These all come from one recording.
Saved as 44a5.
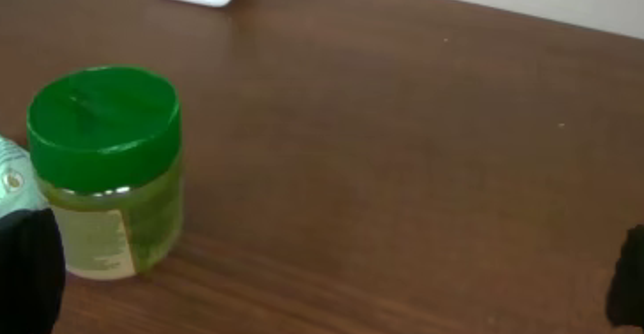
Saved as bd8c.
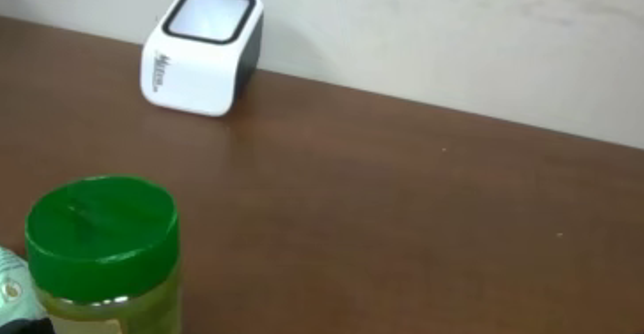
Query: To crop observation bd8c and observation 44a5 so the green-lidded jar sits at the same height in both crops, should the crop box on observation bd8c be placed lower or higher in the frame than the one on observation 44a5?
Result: lower
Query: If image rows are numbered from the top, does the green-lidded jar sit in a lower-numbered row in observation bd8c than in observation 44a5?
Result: no
